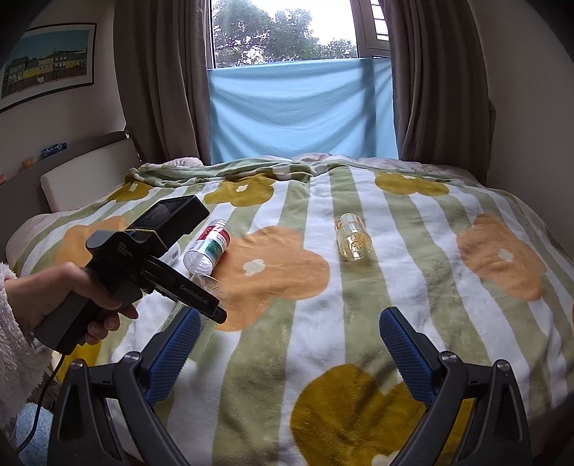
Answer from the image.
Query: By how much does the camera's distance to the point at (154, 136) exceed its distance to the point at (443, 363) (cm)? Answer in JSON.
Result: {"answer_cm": 102}
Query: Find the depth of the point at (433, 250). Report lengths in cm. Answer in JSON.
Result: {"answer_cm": 38}
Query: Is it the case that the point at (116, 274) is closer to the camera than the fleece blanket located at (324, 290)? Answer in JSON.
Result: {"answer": true}
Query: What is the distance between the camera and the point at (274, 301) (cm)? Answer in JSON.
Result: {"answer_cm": 33}
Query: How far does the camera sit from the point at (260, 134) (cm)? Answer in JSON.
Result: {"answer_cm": 120}
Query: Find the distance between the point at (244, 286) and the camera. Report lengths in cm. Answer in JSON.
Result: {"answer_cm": 37}
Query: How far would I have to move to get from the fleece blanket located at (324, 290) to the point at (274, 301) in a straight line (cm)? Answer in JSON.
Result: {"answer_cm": 8}
